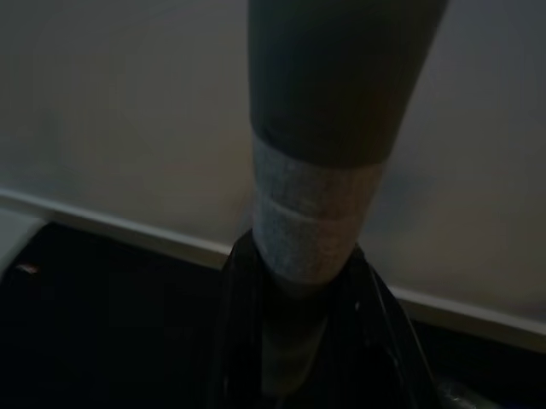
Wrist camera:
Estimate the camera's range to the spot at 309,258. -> 70 millimetres
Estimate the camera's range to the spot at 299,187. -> 62 millimetres
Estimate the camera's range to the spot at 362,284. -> 67 millimetres
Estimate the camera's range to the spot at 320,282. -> 74 millimetres
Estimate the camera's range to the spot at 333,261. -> 71 millimetres
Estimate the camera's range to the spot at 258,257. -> 73 millimetres
